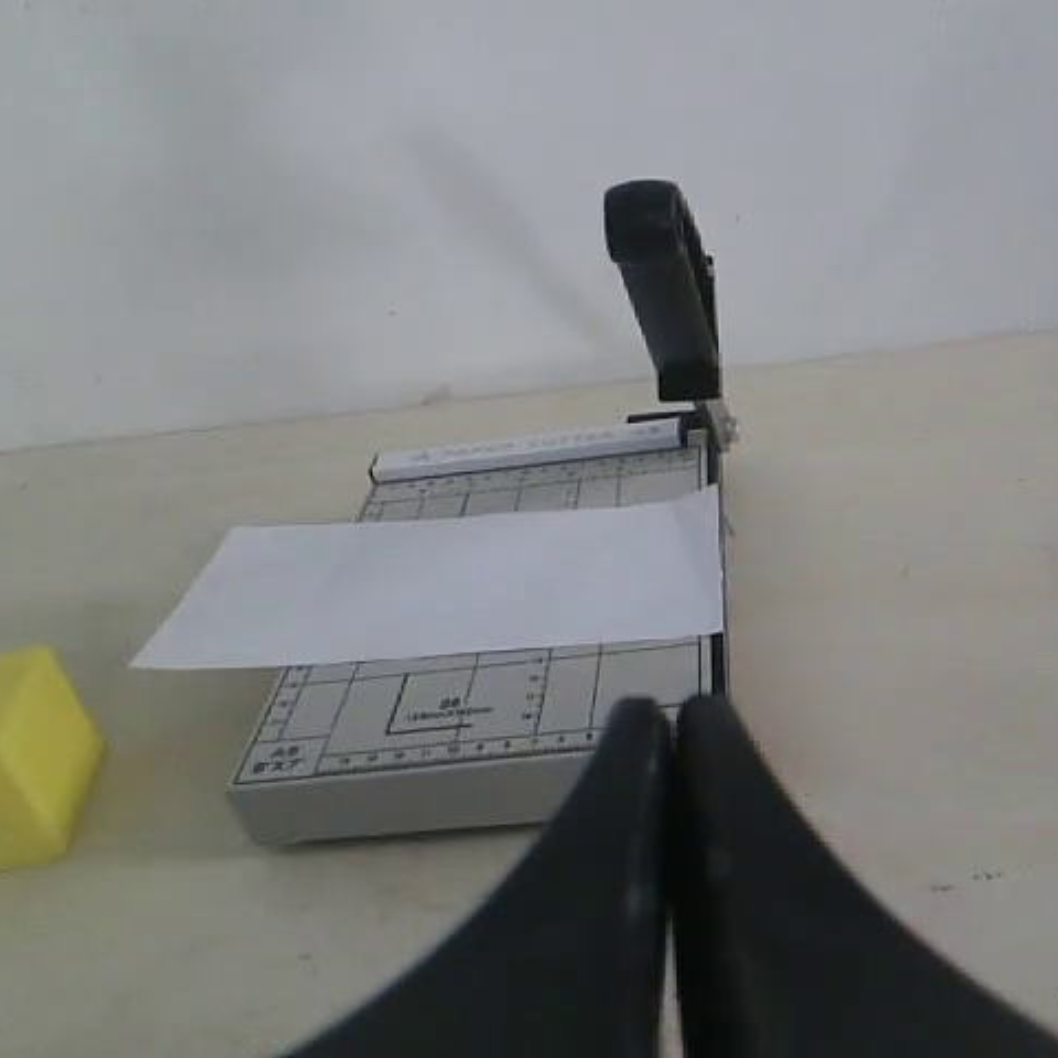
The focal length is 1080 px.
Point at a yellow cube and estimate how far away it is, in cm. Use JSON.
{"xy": [38, 743], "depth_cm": 42.8}
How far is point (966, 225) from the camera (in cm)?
62.5
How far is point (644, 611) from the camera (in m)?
0.441
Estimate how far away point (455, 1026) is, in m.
0.061
